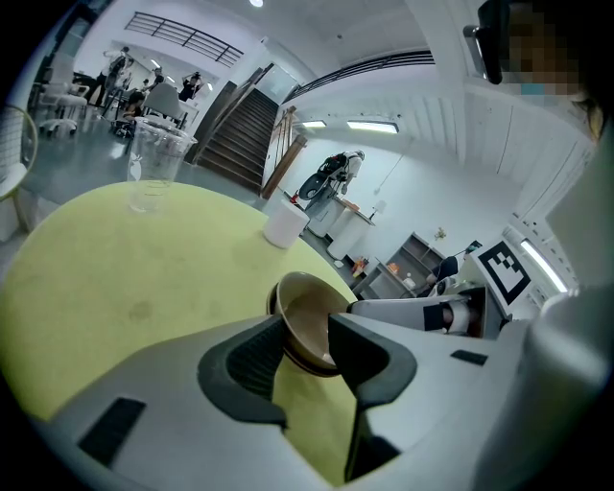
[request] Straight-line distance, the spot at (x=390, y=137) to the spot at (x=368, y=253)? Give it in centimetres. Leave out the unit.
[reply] 238.0
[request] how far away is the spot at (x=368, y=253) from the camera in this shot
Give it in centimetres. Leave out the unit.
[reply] 212.0
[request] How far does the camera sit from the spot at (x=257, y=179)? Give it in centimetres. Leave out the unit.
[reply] 248.4
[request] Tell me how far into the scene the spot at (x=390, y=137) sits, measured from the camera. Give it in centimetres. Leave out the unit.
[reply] 224.8
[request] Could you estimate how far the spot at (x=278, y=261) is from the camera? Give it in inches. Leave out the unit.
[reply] 11.5
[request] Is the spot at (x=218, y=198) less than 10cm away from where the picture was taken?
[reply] no
